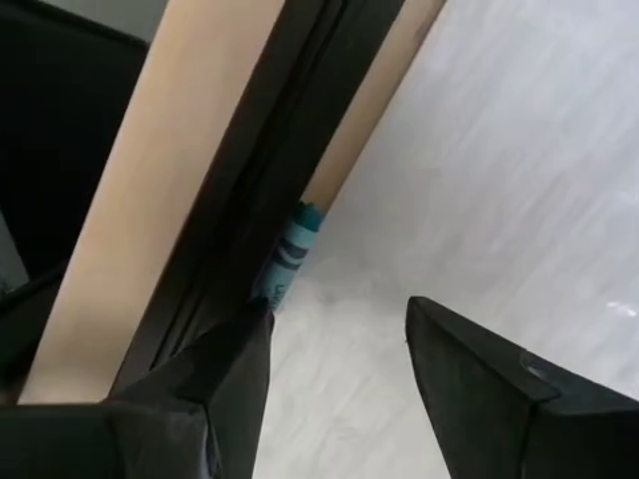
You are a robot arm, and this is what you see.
The camera depth at the teal-blue crayon located at (288, 253) is 10 cm.
Pixel (216, 220) lies at roughly 9 cm from the camera.
Seen from the camera, pixel (270, 446) lies at a depth of 13 cm.
Of pixel (304, 407) and pixel (200, 260), the more distant from the viewpoint is pixel (304, 407).
In camera coordinates, pixel (563, 350) has a depth of 12 cm.
The actual distance between pixel (216, 220) and the teal-blue crayon located at (288, 253) is close to 2 cm.
The depth of pixel (481, 117) is 10 cm.
